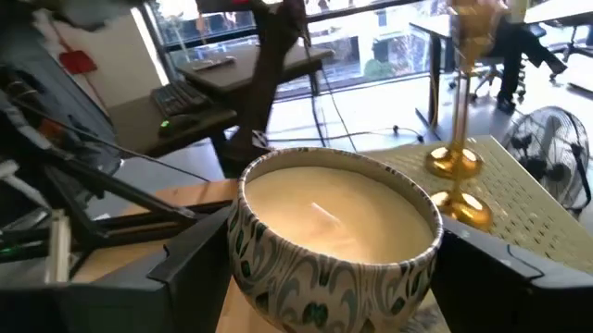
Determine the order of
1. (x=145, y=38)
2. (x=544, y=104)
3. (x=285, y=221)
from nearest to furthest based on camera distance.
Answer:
1. (x=285, y=221)
2. (x=544, y=104)
3. (x=145, y=38)

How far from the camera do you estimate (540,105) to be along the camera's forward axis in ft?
8.385

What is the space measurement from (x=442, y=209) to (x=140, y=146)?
0.830 m

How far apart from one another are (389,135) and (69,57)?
133.20 inches

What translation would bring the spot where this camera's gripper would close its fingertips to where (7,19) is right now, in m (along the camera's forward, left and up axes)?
(0.122, 0.239, 0.132)

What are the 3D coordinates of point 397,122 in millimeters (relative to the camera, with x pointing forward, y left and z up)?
(2760, -880, 408)

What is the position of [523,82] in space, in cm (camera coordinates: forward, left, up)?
(267.6, -199.5, 75.8)

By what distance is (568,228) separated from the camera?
0.265 m

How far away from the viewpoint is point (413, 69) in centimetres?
354.4

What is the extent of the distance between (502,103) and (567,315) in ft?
10.596

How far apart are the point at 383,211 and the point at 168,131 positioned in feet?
3.016

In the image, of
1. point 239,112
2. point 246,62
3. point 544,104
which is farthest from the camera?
point 544,104

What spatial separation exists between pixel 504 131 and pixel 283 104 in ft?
7.442

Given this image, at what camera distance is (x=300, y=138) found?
110.60 inches

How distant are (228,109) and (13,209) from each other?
120.6 cm

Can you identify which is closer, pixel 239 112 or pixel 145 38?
pixel 239 112

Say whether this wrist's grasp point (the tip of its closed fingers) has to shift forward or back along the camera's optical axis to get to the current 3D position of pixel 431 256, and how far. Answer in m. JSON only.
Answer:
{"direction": "back", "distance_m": 0.033}

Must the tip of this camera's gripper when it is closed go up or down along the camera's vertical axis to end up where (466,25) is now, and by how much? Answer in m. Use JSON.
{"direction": "up", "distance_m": 0.120}

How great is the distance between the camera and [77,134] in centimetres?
153.8

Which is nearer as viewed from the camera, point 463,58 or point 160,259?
point 160,259

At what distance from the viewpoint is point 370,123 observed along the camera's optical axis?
284.4 centimetres

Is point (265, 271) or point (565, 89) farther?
point (565, 89)

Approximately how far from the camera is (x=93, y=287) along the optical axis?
1.61 inches

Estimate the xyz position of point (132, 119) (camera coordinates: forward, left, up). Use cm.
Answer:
(108.9, 61.8, 17.2)

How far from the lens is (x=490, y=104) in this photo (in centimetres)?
274.3

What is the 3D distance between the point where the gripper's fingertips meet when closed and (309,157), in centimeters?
2.3

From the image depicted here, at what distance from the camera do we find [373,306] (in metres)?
0.067
